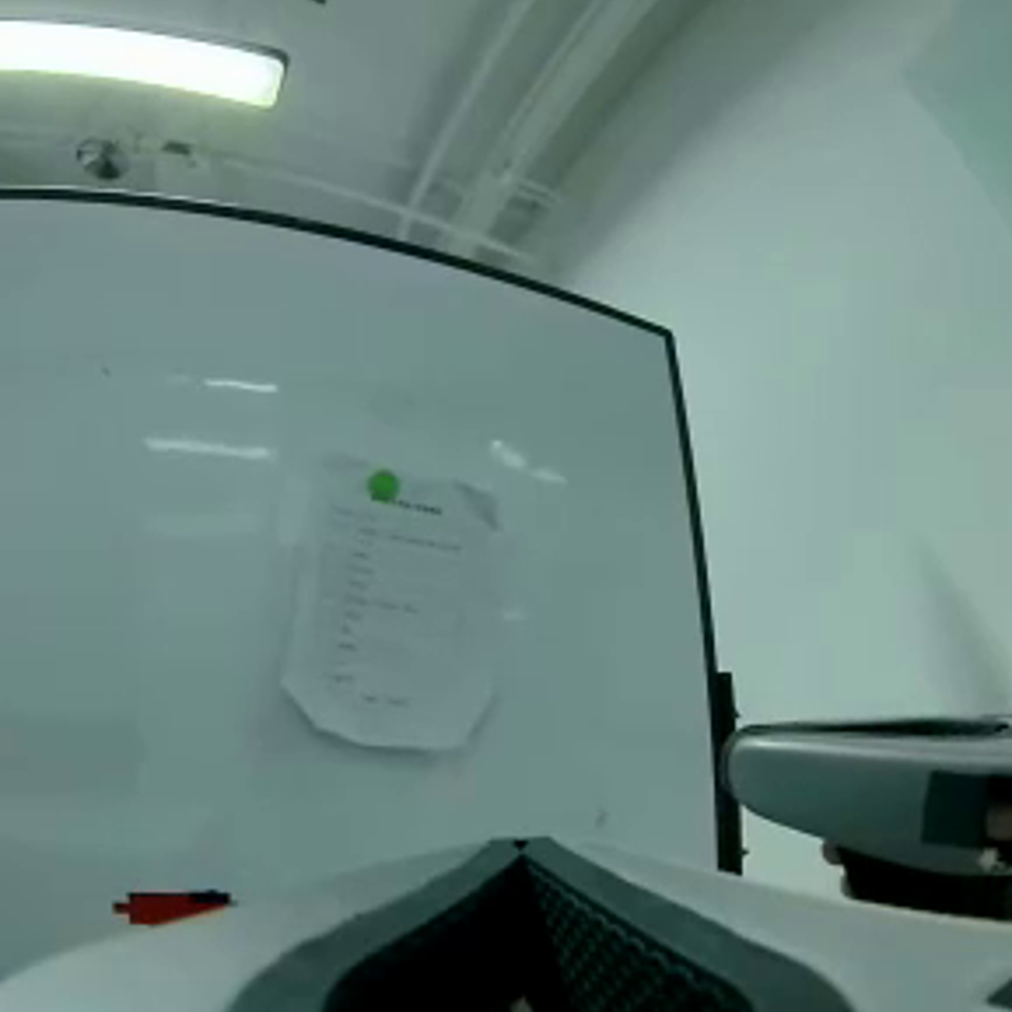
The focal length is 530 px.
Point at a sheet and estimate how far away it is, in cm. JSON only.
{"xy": [393, 607], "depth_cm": 55.1}
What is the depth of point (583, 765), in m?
0.60
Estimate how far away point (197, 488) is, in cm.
49.2
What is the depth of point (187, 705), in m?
0.45
